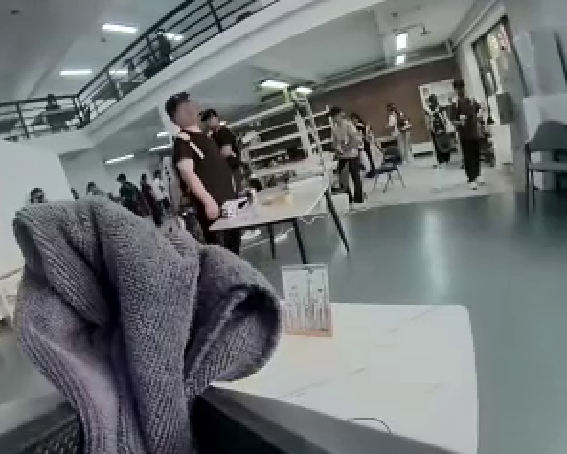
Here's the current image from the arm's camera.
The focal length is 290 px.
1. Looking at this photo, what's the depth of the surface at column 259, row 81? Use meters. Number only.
5.03
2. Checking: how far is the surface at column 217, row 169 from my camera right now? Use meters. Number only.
2.04
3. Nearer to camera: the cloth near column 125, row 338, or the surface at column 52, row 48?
cloth near column 125, row 338
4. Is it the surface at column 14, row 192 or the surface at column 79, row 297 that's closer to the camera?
surface at column 79, row 297
